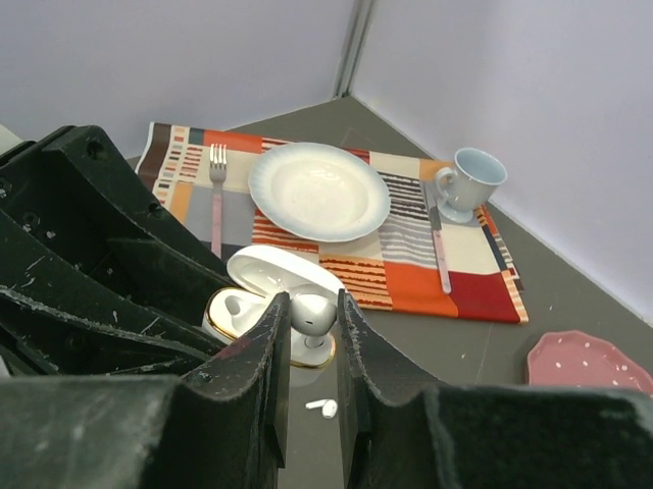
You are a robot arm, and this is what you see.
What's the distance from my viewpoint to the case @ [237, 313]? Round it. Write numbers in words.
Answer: Six inches.
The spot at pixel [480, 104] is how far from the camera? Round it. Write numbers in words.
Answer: Twenty-seven inches.
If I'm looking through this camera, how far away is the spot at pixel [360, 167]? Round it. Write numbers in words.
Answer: Twenty-five inches.
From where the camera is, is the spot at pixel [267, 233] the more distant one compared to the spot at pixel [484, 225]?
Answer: No.
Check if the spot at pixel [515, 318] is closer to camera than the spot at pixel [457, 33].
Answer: Yes.
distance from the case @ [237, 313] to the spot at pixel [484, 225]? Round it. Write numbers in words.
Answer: Twenty-three inches.
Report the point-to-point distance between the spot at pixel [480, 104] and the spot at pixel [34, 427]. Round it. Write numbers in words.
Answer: Thirty inches.
